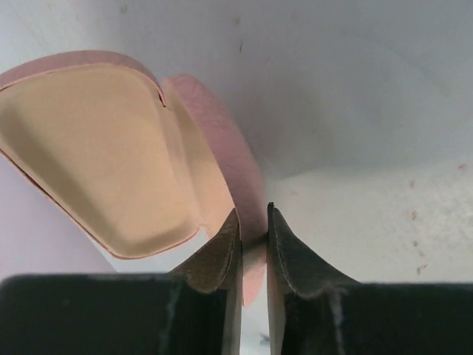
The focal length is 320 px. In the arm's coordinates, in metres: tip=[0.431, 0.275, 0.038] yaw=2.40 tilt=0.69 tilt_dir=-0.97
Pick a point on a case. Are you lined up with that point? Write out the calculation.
Case: pixel (253, 222)
Going straight down, the gripper lands at: (284, 186)
Error right in the image ~ 0.014 m (measured in the arm's xy plane; from this camera angle, the point appears left of the landing spot)
Error up in the image ~ 0.021 m (measured in the arm's xy plane; from this camera angle, the point appears below the landing spot)
Image right, in the arm's axes = (cos(yaw), sin(yaw)) = (cos(2.40), sin(2.40)) = (-0.737, 0.675)
Image up, in the arm's axes = (-sin(yaw), cos(yaw)) = (-0.675, -0.737)
Move = error right * image right + error up * image up = 0.014 * (-0.737, 0.675) + 0.021 * (-0.675, -0.737) = (-0.024, -0.006) m
New position = tip + move = (0.431, 0.275) + (-0.024, -0.006) = (0.407, 0.269) m
Length of the move = sqrt((-0.024)**2 + (-0.006)**2) = 0.025 m
Lined up (within 0.02 m)? 0.025 >= 0.02, so no
